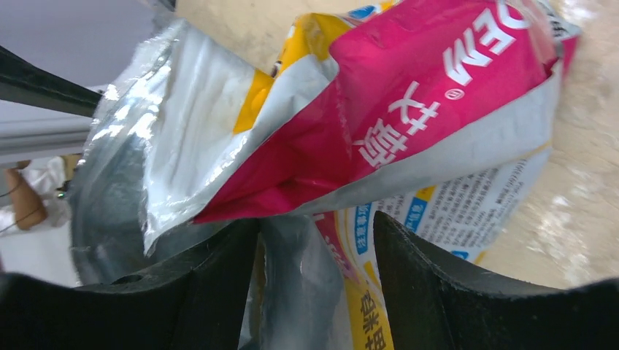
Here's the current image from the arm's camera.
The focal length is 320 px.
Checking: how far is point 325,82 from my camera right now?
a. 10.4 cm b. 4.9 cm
a. 10.4 cm

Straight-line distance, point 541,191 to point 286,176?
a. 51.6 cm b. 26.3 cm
b. 26.3 cm

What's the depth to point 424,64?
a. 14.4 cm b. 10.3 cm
a. 14.4 cm

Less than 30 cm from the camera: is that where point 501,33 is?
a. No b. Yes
b. Yes

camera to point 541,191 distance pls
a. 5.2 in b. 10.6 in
b. 10.6 in

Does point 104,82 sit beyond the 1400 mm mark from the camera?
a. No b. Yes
a. No

